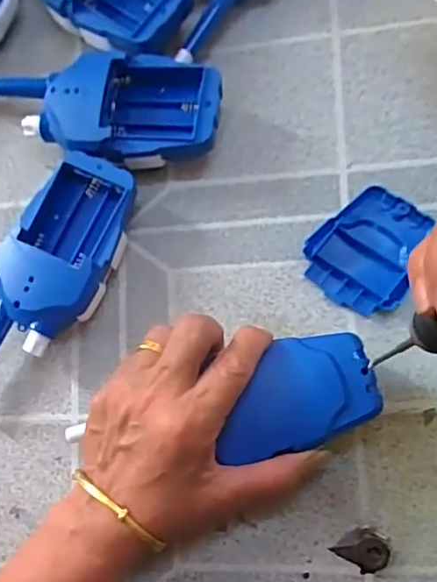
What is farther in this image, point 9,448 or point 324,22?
point 324,22

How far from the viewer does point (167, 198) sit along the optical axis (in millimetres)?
354

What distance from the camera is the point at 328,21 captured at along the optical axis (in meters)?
0.38

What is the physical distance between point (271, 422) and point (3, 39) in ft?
1.01

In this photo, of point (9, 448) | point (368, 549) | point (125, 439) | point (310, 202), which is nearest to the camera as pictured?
point (125, 439)

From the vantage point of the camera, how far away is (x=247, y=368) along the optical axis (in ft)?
0.88

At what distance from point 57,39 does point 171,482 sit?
312 mm

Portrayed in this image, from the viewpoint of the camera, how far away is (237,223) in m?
0.35

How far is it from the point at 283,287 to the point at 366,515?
0.14 m

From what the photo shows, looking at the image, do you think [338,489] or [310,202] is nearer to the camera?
[338,489]

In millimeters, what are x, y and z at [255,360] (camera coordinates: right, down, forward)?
(18, 37, 276)

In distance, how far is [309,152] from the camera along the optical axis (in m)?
0.36

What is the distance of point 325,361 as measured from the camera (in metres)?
0.29

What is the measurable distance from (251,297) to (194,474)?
0.397ft

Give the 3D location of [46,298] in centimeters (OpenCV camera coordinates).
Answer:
(-10.0, 0.5, 30.7)

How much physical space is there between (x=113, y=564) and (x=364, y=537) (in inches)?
5.44

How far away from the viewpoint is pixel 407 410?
0.31 metres

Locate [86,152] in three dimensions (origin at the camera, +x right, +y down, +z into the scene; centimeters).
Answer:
(-8.0, -7.9, 33.7)

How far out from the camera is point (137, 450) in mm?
249

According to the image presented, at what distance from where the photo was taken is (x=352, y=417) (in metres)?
0.28

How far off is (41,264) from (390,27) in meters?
0.25

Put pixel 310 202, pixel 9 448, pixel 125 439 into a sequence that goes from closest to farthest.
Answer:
1. pixel 125 439
2. pixel 9 448
3. pixel 310 202

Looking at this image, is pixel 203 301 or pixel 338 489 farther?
pixel 203 301
